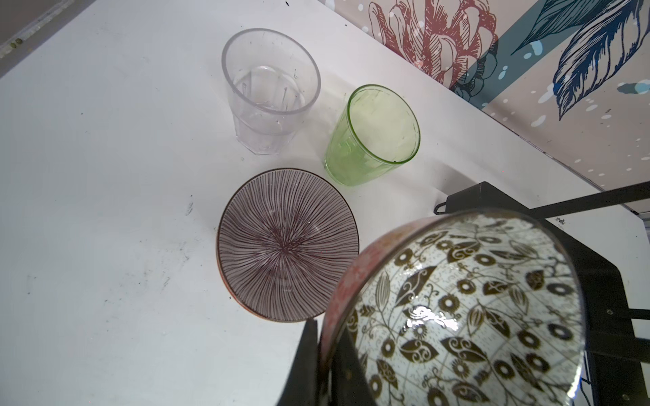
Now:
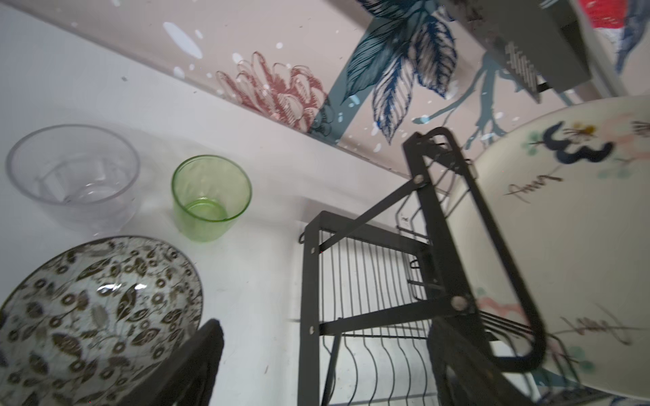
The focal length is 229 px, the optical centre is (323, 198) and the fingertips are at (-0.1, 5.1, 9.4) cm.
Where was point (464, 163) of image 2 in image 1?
out of view
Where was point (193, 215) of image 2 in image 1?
[366, 149]
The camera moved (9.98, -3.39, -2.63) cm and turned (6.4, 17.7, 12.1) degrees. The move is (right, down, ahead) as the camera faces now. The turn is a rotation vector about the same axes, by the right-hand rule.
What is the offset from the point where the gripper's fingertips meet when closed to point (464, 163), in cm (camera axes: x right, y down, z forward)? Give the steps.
In image 1: out of view, so can't triangulate
Estimated depth ≈ 17.0 cm
Right of the camera ≈ 10.5 cm
Down from the camera ≈ -2.4 cm
Offset = (right, down, depth) − fingertips = (10.5, -2.4, 17.0) − (-0.1, 5.1, 9.4) = (10.6, -7.5, 7.6) cm
Would the fingertips close on that exact spot? no
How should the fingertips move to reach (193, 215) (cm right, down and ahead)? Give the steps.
In image 1: (366, 149)
Lens distortion: small
Corrected for the turn = (366, 149) rotated by (-6.4, -17.7, -12.1) degrees = (287, 175)
Disparity in x = 287 − 193 = 94 px
Pixels from centre = 287 − 323 = -36 px
Depth = (focal length × move right − pixels from centre × move ahead) / disparity = (229 × 9.98 − (-36) × (-2.63)) / 94 = (2285.42 − 94.68) / 94 = 2190.74 / 94 = 23.3 cm
Right of the camera = (x − centre x) × depth / focal length = (193 − 323) × 23.3 / 229 = -13.2 cm
Down from the camera = (y − centre y) × depth / focal length = (215 − 198) × 23.3 / 229 = 1.7 cm
Offset = (right, down, depth) − fingertips = (-13.2, 1.7, 23.3) − (-0.1, 5.1, 9.4) = (-13.1, -3.4, 13.9) cm
Would the fingertips close on that exact spot? no
